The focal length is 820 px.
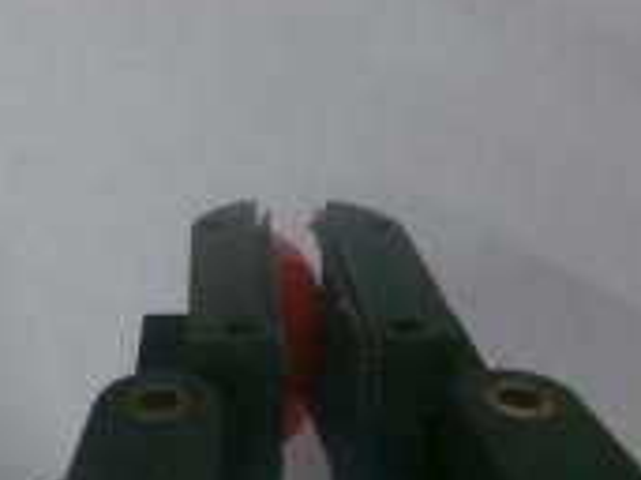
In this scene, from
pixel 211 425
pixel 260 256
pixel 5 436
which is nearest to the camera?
pixel 211 425

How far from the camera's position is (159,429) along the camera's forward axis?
0.216ft

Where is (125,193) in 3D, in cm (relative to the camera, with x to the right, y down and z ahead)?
(-3.8, -0.9, 15.5)

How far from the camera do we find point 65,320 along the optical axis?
144 mm

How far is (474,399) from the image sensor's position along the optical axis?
0.237ft

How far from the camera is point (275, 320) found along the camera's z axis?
81mm

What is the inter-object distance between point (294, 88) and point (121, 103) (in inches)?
1.43

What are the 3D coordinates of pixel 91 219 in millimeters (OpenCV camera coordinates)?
(-44, -4, 153)

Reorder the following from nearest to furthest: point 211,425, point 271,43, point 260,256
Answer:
point 211,425 < point 260,256 < point 271,43

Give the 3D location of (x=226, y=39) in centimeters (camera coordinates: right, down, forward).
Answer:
(-2.0, -4.2, 17.0)

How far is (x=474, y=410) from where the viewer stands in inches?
2.78

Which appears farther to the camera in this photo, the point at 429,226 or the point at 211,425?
the point at 429,226

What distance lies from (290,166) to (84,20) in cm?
6.5

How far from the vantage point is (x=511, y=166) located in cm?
14.7

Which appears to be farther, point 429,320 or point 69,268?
point 69,268

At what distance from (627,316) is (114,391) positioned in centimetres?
8.9

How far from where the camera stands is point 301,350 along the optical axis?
96 mm

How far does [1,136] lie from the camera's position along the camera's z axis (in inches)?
6.55

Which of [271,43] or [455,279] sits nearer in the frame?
[455,279]

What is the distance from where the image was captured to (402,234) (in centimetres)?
9.8

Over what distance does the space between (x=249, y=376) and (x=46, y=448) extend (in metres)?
0.07

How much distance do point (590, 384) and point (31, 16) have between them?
0.14 metres

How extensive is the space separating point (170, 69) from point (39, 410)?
0.245 ft
